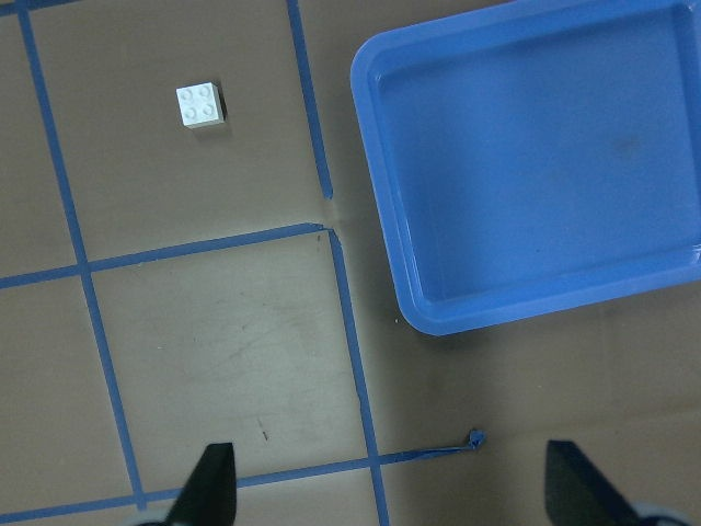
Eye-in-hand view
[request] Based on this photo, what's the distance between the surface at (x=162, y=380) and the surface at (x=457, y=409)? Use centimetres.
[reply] About 29.0 cm.
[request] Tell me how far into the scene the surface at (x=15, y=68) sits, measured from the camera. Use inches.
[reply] About 18.2 in.
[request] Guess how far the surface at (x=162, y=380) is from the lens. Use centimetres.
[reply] About 49.7 cm.
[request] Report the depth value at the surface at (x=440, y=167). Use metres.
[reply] About 0.467 m.
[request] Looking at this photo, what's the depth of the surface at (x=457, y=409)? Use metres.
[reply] About 0.498 m.
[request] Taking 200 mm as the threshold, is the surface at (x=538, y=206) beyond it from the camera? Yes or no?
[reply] Yes.
